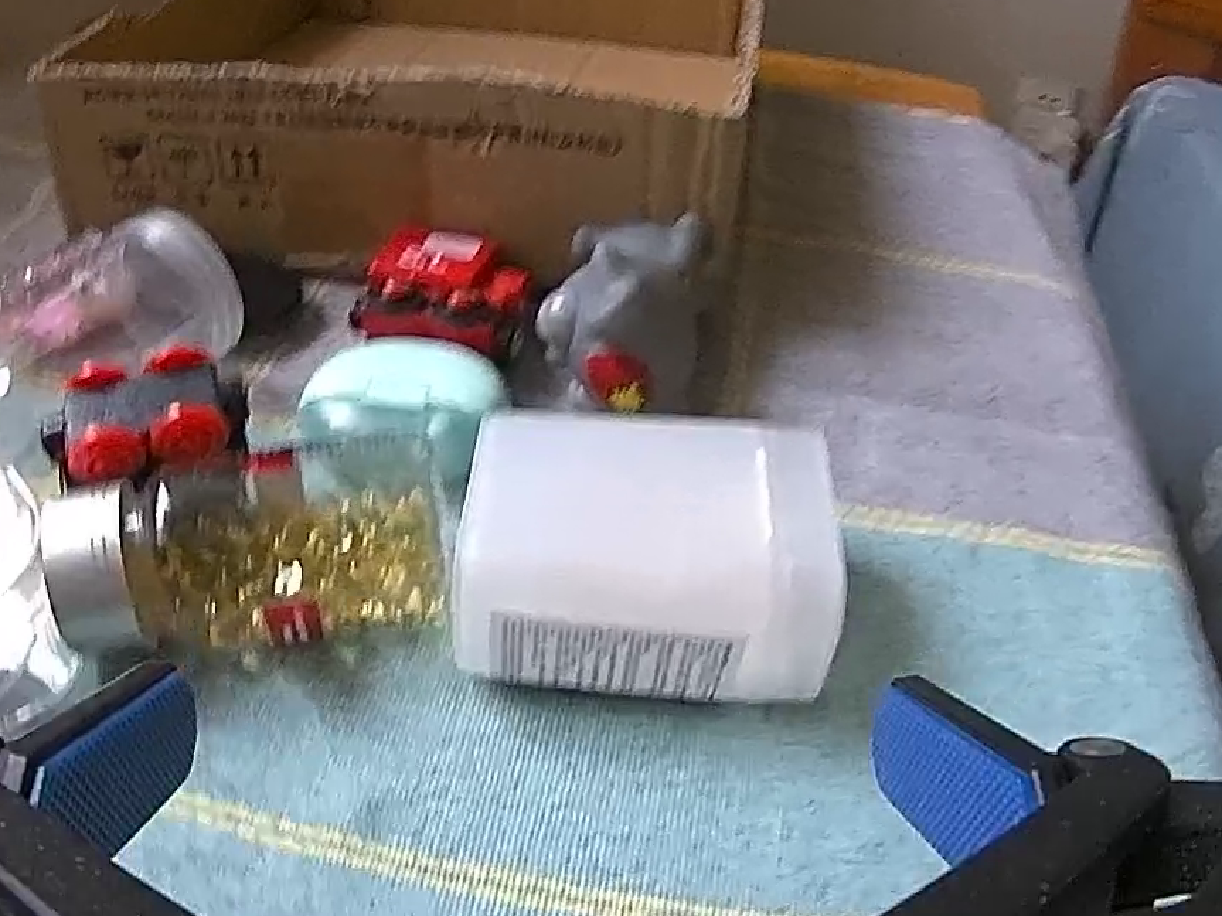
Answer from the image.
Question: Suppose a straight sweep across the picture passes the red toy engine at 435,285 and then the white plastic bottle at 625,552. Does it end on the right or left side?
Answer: Right

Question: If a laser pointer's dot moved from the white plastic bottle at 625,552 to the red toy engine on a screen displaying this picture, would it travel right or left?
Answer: Left

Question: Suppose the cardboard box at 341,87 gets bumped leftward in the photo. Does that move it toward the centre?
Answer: No

